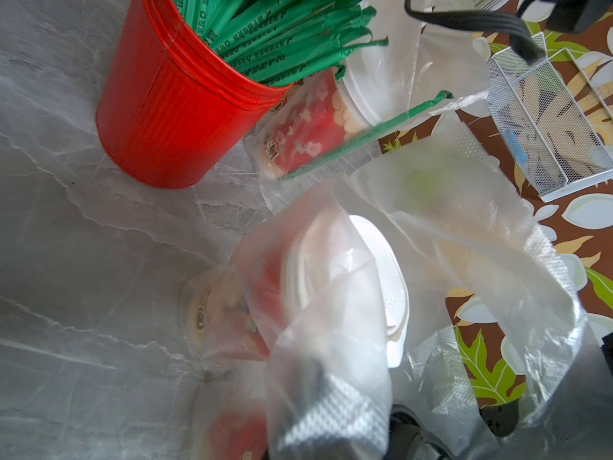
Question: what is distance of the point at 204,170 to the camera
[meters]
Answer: 0.254 meters.

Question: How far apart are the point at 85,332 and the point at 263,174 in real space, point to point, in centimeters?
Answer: 24.6 centimeters.

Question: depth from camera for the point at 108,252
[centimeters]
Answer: 21.0 centimeters.

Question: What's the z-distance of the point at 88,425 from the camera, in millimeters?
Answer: 175 millimeters.

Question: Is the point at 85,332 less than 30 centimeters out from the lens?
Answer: Yes.

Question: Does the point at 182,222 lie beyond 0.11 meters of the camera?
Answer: Yes.

